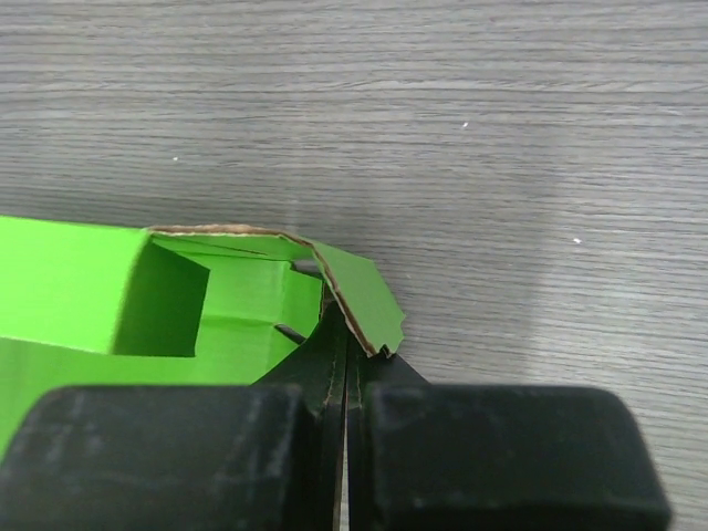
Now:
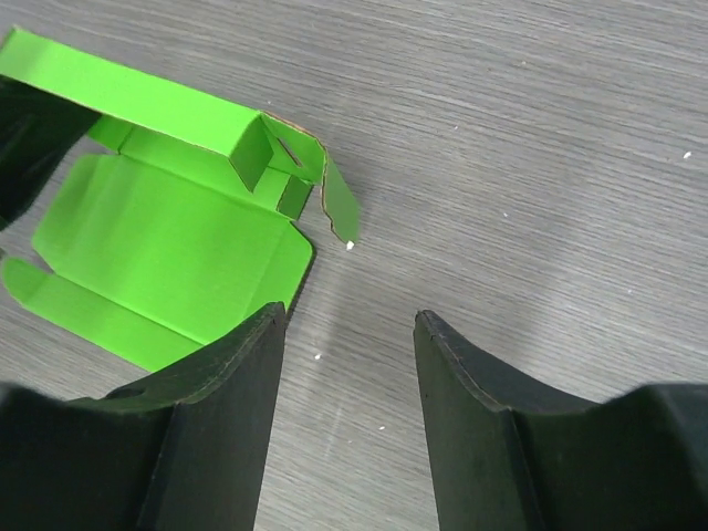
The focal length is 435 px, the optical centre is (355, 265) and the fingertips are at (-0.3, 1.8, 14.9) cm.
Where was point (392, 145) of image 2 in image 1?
[375, 177]
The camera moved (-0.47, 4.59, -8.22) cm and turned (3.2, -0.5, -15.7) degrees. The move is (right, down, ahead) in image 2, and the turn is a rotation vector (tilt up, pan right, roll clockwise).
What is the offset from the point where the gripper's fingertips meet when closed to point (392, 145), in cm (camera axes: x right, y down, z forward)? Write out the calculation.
Match in image 1: (375, 177)
Lens distortion: small
Corrected for the turn = (375, 177) rotated by (-3.2, 0.5, 15.7) degrees = (398, 211)
Disparity in y = 211 - 145 = 66 px
Pixels from centre = 211 - 265 = -54 px
Depth = (focal length * move down - pixels from centre * move ahead) / disparity = (435 * 4.59 - (-54) * (-8.22)) / 66 = (1996.65 - 443.88) / 66 = 1552.77 / 66 = 23.5 cm
Right of the camera = (x - centre x) * depth / focal length = (392 - 355) * 23.5 / 435 = 2.0 cm
Down from the camera = (y - centre y) * depth / focal length = (145 - 265) * 23.5 / 435 = -6.5 cm
Offset = (right, down, depth) - fingertips = (2.0, -6.5, 23.5) - (-0.3, 1.8, 14.9) = (2.3, -8.3, 8.6) cm
Would closing now pinch that exact spot? no
